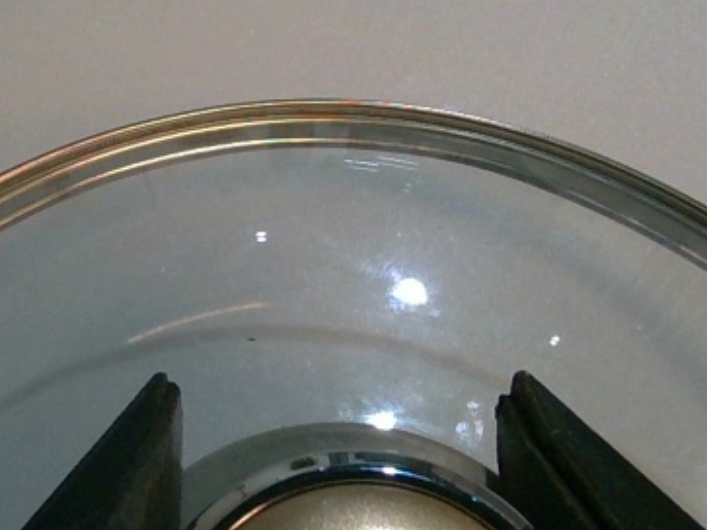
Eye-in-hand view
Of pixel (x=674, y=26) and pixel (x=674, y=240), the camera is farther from pixel (x=674, y=26).
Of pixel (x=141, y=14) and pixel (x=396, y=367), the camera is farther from pixel (x=141, y=14).
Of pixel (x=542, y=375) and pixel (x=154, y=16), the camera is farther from pixel (x=154, y=16).
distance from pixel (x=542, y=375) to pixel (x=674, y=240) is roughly 4.6 centimeters
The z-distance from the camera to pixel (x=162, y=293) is 18.4 centimeters.
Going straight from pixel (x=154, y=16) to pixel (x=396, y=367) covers 16.1 centimeters.
